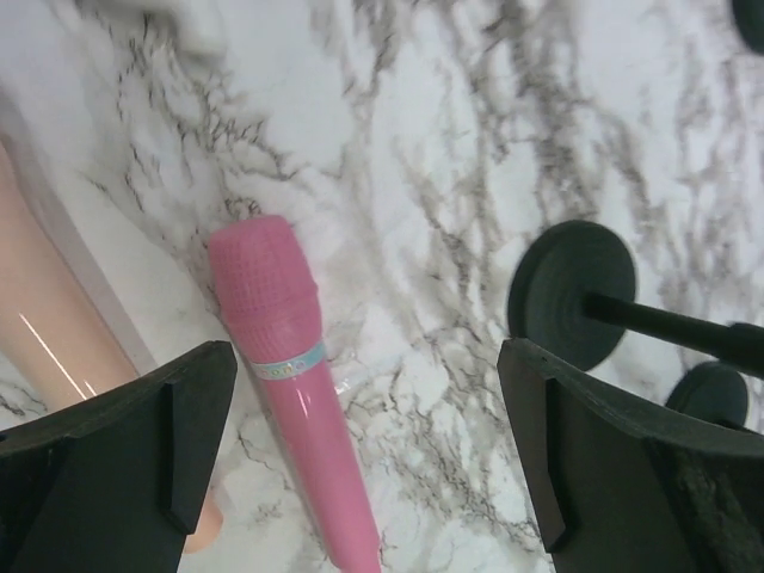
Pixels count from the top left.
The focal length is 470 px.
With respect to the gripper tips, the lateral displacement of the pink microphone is four centimetres to the left.
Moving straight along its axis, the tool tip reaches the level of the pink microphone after five centimetres.
